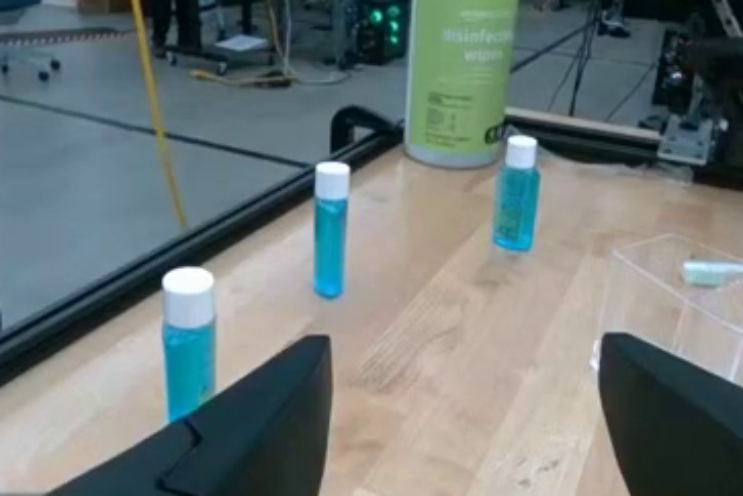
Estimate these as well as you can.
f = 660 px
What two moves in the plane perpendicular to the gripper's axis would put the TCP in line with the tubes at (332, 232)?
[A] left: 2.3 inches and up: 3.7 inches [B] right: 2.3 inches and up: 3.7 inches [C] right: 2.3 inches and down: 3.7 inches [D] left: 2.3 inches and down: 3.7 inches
D
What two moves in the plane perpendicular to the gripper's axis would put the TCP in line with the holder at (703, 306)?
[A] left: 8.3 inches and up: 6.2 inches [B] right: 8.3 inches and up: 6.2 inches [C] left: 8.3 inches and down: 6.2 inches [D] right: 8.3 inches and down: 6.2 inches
D
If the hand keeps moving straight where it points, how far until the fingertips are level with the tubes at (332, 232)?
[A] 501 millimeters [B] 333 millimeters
B
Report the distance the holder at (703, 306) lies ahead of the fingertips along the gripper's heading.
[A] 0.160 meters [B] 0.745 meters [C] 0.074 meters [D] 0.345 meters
D
